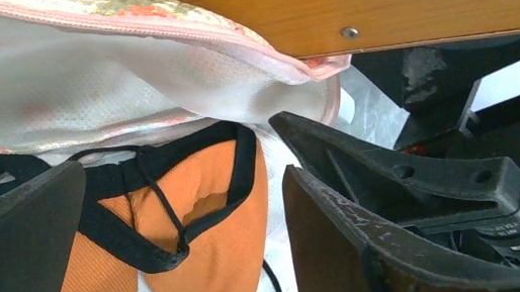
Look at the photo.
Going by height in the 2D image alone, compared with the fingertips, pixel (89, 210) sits lower.
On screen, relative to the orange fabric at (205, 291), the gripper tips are higher.
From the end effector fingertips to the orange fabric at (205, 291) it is 0.17 m.
